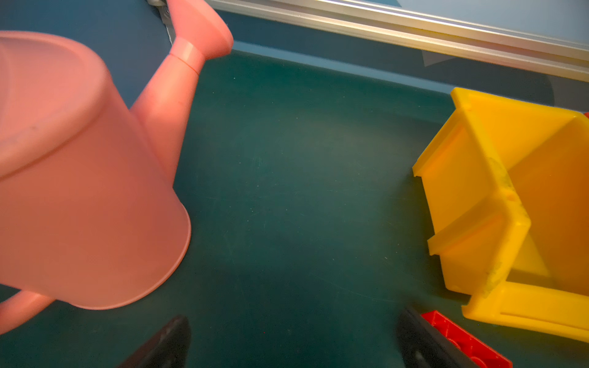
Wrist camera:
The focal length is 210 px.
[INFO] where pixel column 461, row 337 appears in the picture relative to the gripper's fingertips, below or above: below
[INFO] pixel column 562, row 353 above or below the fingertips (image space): below
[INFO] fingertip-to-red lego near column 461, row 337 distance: 120 millimeters
